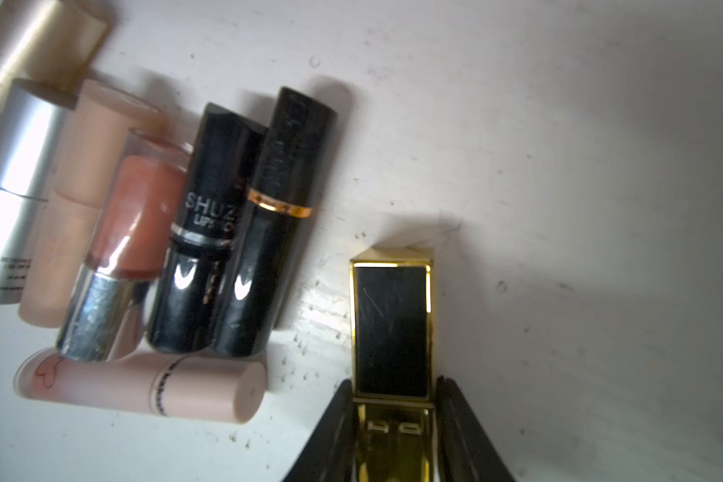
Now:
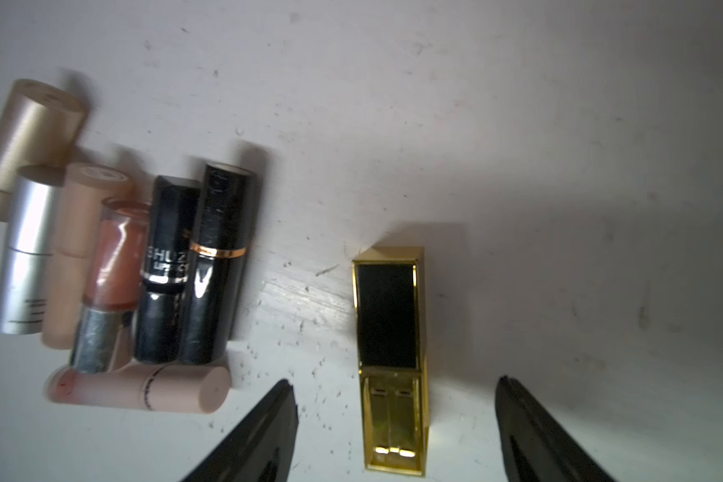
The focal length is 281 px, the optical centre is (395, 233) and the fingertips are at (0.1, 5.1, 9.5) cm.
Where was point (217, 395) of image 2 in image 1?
[252, 399]
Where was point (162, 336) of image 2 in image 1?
[192, 316]
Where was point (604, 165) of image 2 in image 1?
out of view
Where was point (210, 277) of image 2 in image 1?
[266, 242]
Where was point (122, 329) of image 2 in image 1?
[133, 305]
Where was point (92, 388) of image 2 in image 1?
[83, 381]
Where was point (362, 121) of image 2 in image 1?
[482, 58]
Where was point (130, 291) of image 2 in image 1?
[152, 255]
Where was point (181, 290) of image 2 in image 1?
[223, 257]
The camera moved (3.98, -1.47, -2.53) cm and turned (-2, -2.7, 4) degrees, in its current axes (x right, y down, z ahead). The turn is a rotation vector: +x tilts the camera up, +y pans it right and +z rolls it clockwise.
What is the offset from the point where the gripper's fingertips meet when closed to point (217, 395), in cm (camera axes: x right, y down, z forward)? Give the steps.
In image 1: (252, 399)
Lens distortion: small
Without the rotation = (252, 399) rotated by (2, 2.7, -4) degrees = (282, 391)
Parallax in x = 282 - 217 = 65 px
Pixels from centre = 282 - 395 = -113 px
Depth = (focal length · move right - pixels from centre · move ahead) / parallax = (281 · 3.98 - (-113) · (-2.53)) / 65 = (1118.38 - 285.89) / 65 = 832.49 / 65 = 12.8 cm
Right of the camera ≈ -8.2 cm
Down from the camera ≈ 6.9 cm
From the fingertips = (right, down, depth) - fingertips = (-8.2, 6.9, 12.8) - (0.1, 5.1, 9.5) = (-8.3, 1.8, 3.3) cm
Between the fingers? no
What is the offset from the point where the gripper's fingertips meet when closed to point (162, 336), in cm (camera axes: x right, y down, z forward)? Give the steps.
In image 1: (192, 316)
Lens distortion: small
Without the rotation = (192, 316) rotated by (2, 2.7, -4) degrees = (219, 316)
Parallax in x = 219 - 162 = 57 px
Pixels from centre = 219 - 395 = -176 px
Depth = (focal length · move right - pixels from centre · move ahead) / parallax = (281 · 3.98 - (-176) · (-2.53)) / 57 = (1118.38 - 445.28) / 57 = 673.1 / 57 = 11.8 cm
Right of the camera ≈ -9.8 cm
Down from the camera ≈ 4.0 cm
From the fingertips = (right, down, depth) - fingertips = (-9.8, 4.0, 11.8) - (0.1, 5.1, 9.5) = (-9.9, -1.1, 2.3) cm
Between the fingers? no
